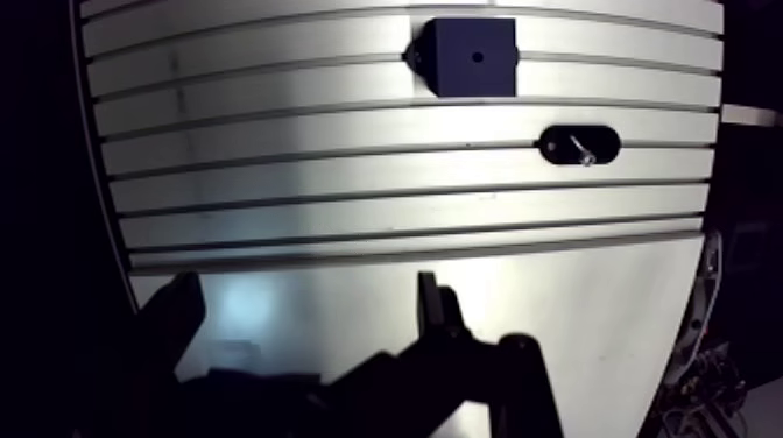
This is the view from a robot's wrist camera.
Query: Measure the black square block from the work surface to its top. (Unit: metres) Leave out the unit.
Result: 0.073
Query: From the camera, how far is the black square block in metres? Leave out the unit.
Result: 0.373
